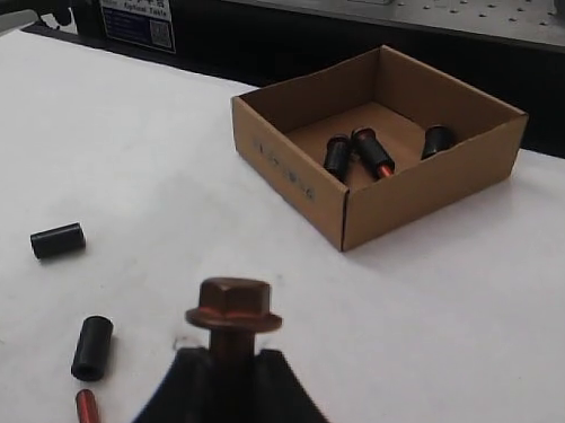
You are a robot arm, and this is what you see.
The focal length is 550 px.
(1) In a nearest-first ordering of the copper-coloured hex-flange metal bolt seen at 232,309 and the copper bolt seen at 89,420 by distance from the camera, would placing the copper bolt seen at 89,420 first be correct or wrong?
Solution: wrong
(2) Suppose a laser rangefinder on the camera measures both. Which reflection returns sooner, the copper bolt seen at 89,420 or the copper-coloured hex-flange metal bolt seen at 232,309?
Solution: the copper-coloured hex-flange metal bolt
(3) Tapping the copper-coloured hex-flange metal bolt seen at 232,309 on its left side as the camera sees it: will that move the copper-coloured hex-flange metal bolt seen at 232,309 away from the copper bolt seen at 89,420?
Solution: yes
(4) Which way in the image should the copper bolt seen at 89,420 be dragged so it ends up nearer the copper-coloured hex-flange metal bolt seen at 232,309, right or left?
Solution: right
